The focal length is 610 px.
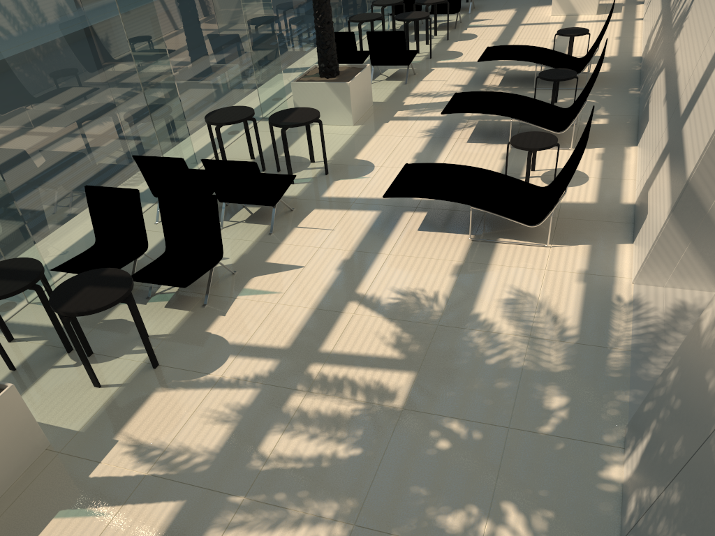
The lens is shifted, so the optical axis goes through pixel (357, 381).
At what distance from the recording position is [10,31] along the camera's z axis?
19.0ft

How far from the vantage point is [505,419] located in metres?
4.60

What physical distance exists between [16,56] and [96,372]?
3237mm

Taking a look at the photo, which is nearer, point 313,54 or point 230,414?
point 230,414

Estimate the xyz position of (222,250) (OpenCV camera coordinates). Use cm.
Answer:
(-140, -135, 629)

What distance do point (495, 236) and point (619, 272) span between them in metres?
1.38

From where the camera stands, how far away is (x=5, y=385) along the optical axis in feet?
14.5

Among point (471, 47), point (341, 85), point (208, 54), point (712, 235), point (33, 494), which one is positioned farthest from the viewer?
point (471, 47)

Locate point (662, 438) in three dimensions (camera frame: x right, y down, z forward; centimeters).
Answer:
(181, 34, 362)

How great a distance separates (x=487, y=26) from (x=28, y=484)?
45.9 ft

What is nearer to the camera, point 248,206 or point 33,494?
point 33,494

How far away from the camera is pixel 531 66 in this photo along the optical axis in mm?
11273

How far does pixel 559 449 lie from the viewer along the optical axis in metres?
4.34

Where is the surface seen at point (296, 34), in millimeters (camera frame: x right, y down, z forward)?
(-1107, -6284, 11029)

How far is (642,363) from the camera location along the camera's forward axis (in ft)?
16.2

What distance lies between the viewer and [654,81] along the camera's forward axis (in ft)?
28.2

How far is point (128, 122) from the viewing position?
744 cm

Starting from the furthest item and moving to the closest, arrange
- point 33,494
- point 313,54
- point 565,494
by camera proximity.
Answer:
point 313,54 → point 33,494 → point 565,494

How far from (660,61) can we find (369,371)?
23.2 feet

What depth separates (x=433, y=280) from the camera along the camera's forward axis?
6.13 metres

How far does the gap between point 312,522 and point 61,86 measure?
18.0ft

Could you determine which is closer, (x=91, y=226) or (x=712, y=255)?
(x=712, y=255)

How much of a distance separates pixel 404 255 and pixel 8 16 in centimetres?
442
